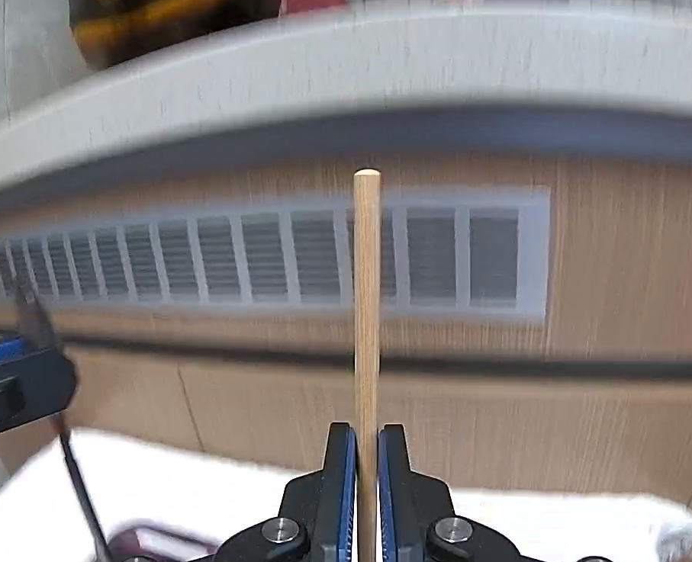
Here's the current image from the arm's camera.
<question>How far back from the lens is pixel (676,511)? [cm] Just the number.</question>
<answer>27.9</answer>
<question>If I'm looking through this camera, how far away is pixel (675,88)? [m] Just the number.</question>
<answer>0.187</answer>
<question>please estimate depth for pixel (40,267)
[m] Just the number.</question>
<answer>0.401</answer>
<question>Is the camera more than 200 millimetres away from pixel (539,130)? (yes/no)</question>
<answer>Yes</answer>
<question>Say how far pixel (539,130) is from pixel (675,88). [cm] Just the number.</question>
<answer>8.5</answer>
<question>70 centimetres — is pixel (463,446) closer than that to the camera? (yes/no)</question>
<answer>Yes</answer>
